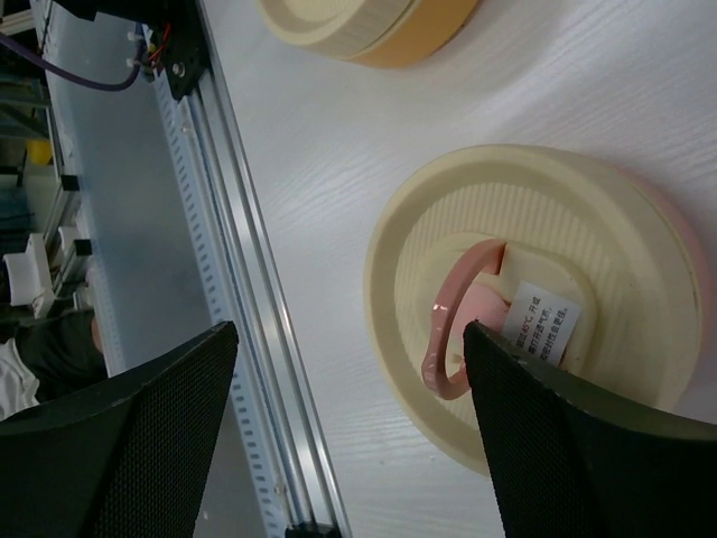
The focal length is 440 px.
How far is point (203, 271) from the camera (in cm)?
44.7
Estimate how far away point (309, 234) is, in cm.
31.8
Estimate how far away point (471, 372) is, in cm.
14.4
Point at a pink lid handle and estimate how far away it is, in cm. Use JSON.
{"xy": [484, 257], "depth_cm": 14.3}
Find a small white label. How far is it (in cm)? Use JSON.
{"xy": [541, 319], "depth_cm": 13.3}
